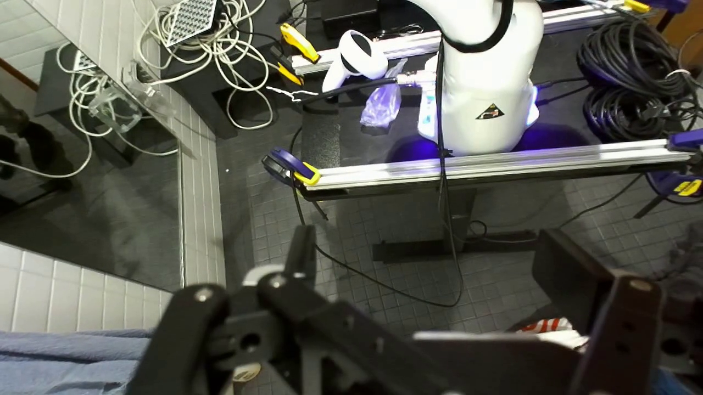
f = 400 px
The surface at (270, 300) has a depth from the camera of 106 mm.
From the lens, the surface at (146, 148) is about 1891 mm away.
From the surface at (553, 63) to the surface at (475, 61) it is 330 mm.
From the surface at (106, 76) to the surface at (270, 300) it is 1387 mm.
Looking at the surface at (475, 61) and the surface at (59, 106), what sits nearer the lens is the surface at (475, 61).
